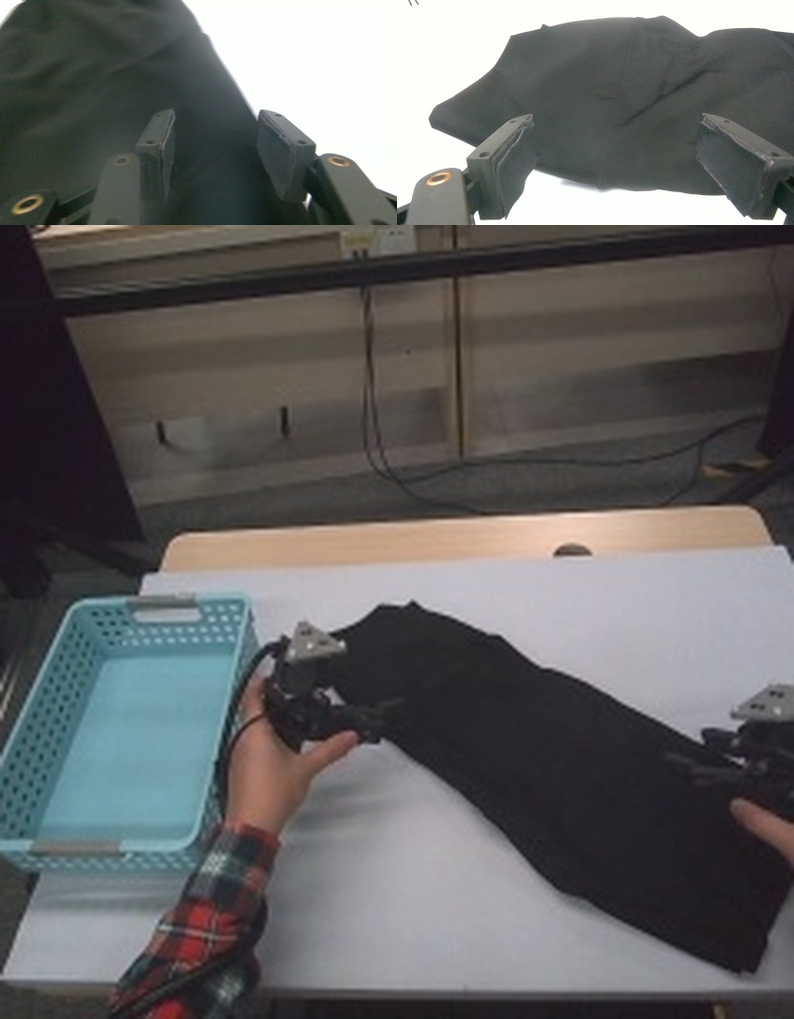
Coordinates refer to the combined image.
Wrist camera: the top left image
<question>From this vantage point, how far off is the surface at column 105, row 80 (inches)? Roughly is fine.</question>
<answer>7 inches</answer>
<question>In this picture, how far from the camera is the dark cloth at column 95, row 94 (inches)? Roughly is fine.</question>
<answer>6 inches</answer>
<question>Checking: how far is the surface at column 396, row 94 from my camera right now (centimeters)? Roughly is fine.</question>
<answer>15 centimeters</answer>
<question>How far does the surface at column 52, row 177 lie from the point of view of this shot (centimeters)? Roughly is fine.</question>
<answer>12 centimeters</answer>
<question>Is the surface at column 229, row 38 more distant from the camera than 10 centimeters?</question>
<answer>yes</answer>
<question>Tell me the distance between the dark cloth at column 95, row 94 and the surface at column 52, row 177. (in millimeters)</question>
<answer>66 millimeters</answer>
